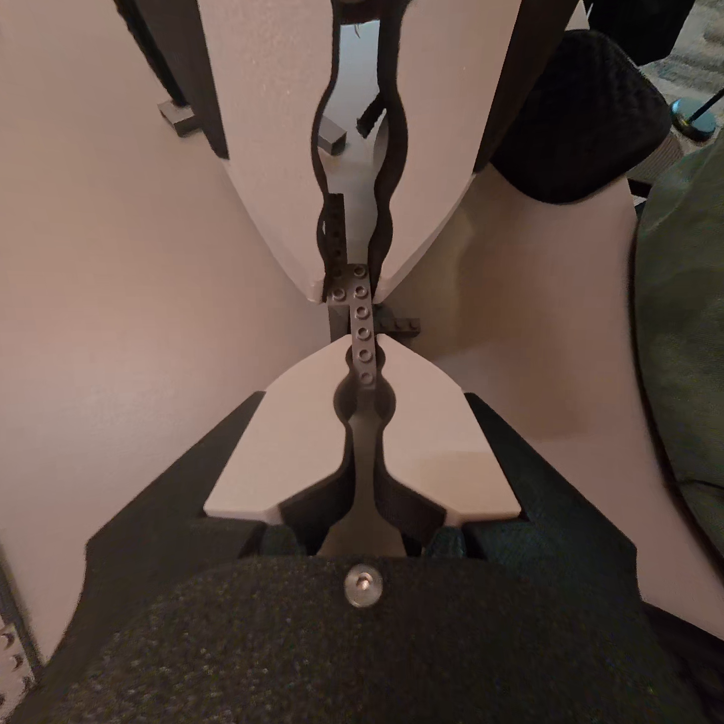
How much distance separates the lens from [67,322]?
0.158 m

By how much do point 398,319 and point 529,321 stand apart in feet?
0.296

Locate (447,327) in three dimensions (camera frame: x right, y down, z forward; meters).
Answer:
(0.051, -0.021, 0.192)

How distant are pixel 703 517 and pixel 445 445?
0.192 m

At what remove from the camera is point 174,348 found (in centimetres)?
16.3

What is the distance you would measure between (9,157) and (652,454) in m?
0.397

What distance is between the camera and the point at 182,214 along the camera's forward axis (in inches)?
7.21

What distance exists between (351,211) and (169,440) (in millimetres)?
163

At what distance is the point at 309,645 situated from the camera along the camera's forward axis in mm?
43

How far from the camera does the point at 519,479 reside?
0.228ft

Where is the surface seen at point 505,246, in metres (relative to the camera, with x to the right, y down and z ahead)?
(0.097, -0.078, 0.215)

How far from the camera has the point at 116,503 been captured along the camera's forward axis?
5.55 inches

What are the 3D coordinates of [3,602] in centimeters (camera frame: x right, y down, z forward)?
(-13.2, 8.9, 12.2)

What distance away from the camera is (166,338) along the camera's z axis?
163mm

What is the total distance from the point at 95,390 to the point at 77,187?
0.114m

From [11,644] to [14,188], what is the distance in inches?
8.09

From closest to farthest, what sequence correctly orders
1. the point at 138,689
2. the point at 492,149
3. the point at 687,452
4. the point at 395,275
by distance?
the point at 138,689
the point at 492,149
the point at 395,275
the point at 687,452

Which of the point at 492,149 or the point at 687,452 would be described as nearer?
the point at 492,149

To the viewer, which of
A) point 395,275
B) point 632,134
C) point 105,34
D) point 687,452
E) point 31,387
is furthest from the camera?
point 632,134

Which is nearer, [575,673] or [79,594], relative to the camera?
[575,673]

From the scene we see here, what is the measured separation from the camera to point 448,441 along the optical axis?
0.079m

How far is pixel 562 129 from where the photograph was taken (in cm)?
22.8

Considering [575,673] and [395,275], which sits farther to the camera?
[395,275]
